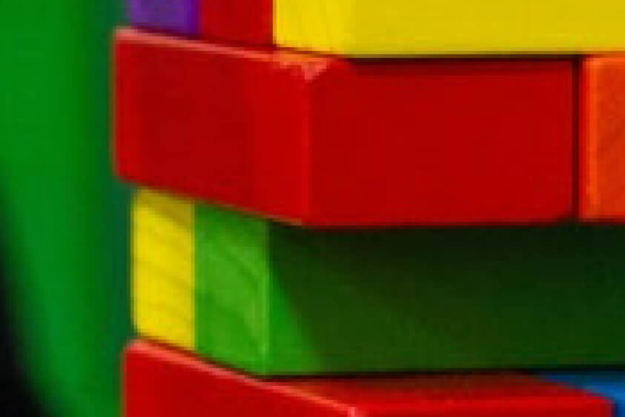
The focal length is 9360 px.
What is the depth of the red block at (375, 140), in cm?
212.2
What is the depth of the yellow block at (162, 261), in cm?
222.8
